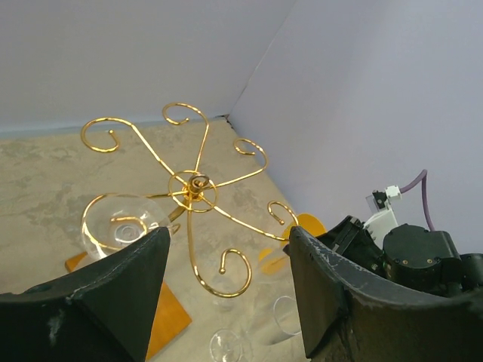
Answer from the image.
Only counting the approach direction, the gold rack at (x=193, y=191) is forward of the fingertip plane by 126 mm.
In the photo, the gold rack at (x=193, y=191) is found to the left of the gripper.
